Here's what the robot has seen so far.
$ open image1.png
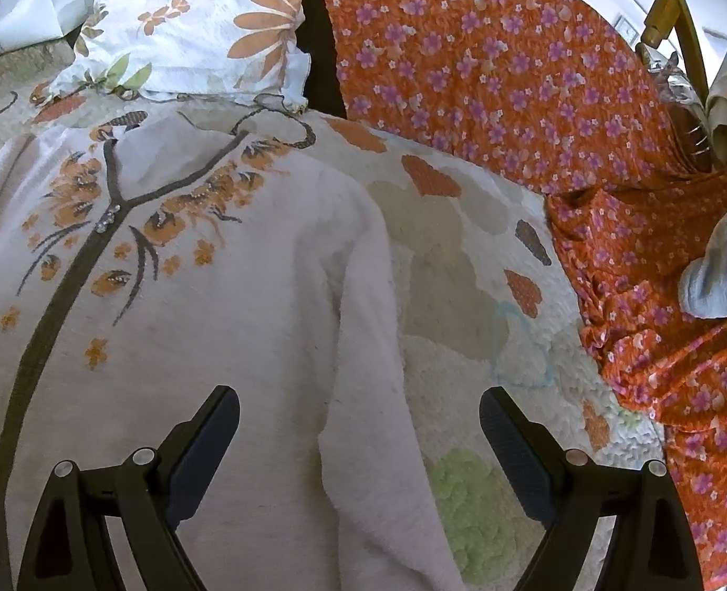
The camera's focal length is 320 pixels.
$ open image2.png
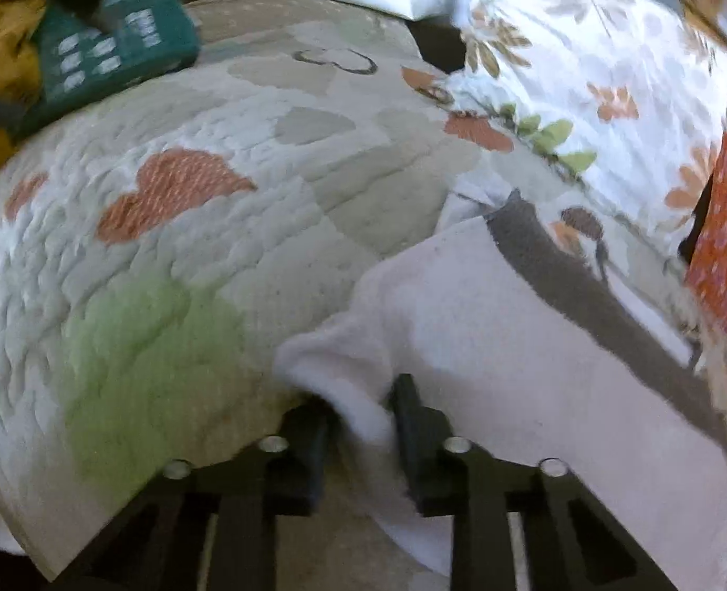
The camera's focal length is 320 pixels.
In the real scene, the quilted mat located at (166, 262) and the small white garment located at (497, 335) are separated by 15.9 centimetres, point to point.
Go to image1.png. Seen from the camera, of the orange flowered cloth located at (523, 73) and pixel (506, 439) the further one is the orange flowered cloth located at (523, 73).
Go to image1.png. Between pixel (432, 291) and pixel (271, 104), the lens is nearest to pixel (432, 291).
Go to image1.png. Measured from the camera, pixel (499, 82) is 39.2 centimetres away.
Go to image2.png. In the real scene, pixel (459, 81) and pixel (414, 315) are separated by 37.1 centimetres, point to point.
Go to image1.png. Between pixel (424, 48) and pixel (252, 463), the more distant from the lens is pixel (424, 48).
